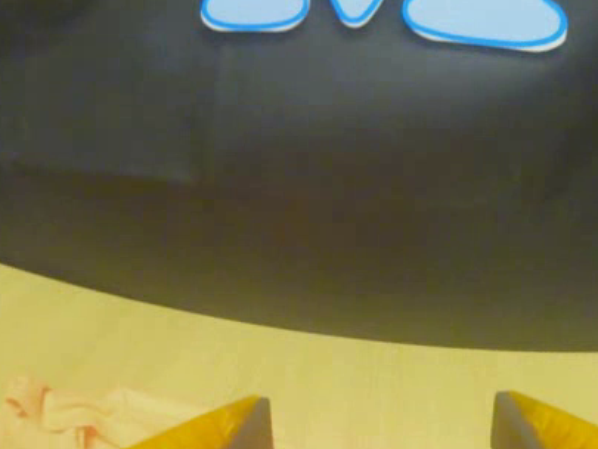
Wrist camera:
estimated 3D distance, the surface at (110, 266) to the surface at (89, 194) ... 4.0 in
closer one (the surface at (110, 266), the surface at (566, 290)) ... the surface at (566, 290)
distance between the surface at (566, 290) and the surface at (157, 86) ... 19.6 in
